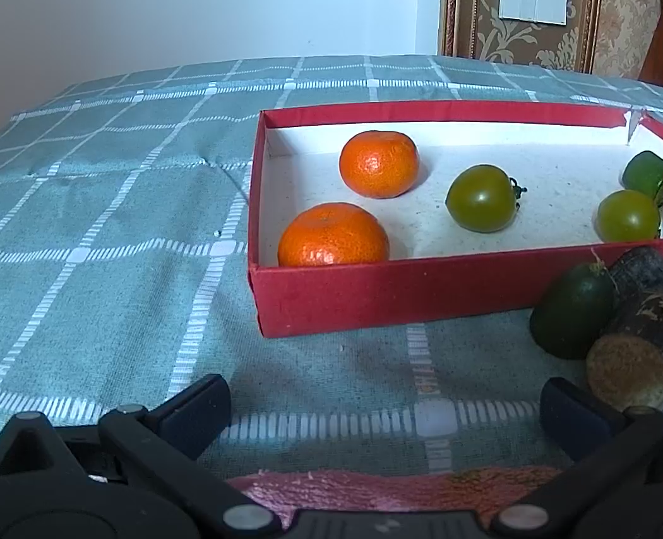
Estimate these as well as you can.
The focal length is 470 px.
Checking: how far is the spot at x=296, y=383 from my camera right now in millimeters? -> The spot at x=296, y=383 sits about 165 millimeters away.
I'd like the distance from the camera to the spot at x=86, y=488. Give it in millimeters. -> Its depth is about 64 millimeters.
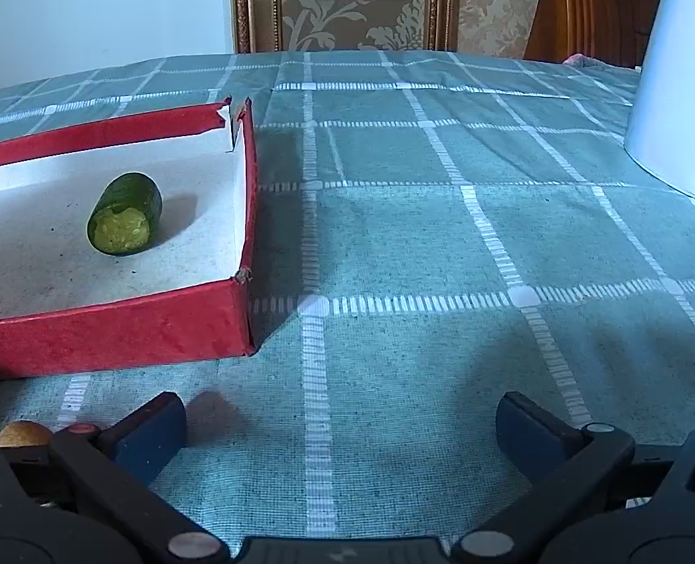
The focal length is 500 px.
Checking: how far is the spot at x=31, y=213 from my camera right now in millimeters? -> The spot at x=31, y=213 sits about 257 millimeters away.
I'd like the distance from the camera to the spot at x=391, y=306. Give it in millimeters. -> Its depth is about 202 millimeters.
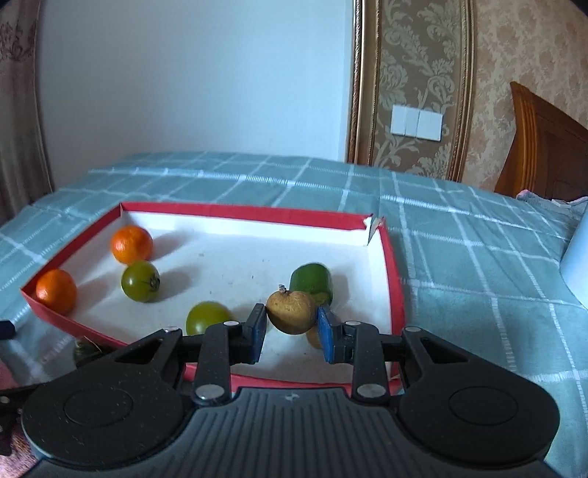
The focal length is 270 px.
Checking: how far is the spot at x=396, y=310 from my camera right now in millimeters? -> The spot at x=396, y=310 sits about 174 millimeters away.
I'd like the distance from the camera to the spot at x=89, y=240. Give it in millimeters. -> Its depth is about 255 millimeters.
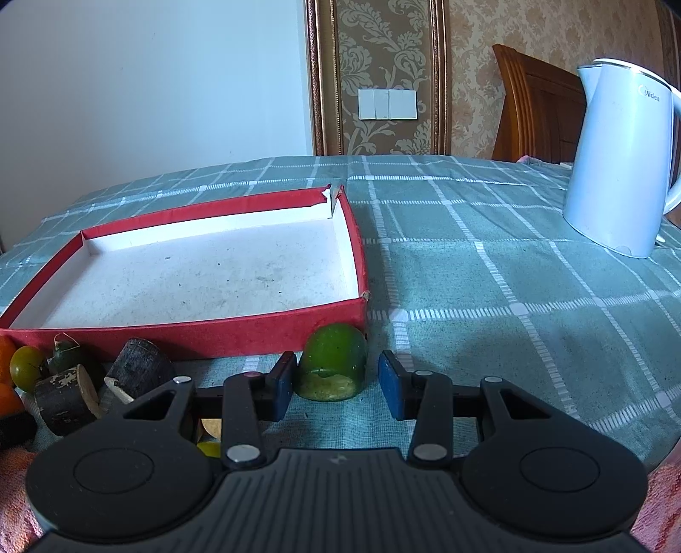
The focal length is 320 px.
Checking: how far is the spot at x=192, y=219 from my camera right now in millimeters? -> The spot at x=192, y=219 sits about 312 millimeters away.
I'd like the distance from the camera to the spot at x=412, y=105. Give it in millimeters. -> Its depth is about 789 millimeters.
